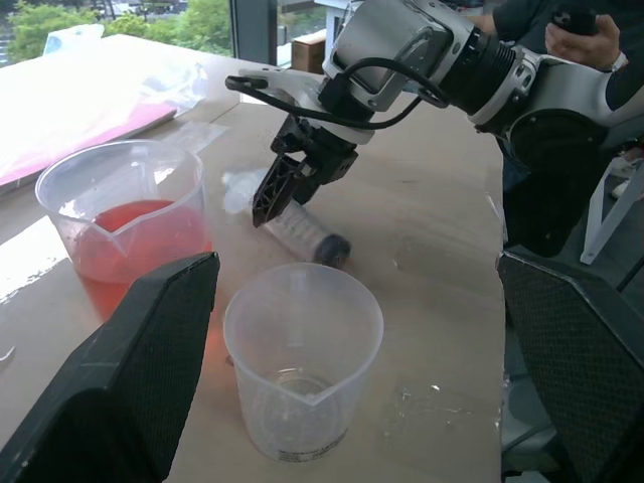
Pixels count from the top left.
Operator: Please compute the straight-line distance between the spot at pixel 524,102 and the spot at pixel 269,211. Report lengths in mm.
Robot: It's about 202 millimeters.
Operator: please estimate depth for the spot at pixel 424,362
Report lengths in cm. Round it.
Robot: Roughly 26 centimeters.
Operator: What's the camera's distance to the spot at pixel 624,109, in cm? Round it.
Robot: Its depth is about 25 centimeters.
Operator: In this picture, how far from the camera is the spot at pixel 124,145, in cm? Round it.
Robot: The depth is 26 centimeters.
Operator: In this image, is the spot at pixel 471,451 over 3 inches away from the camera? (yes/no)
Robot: yes
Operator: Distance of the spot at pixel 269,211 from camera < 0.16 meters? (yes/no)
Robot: no
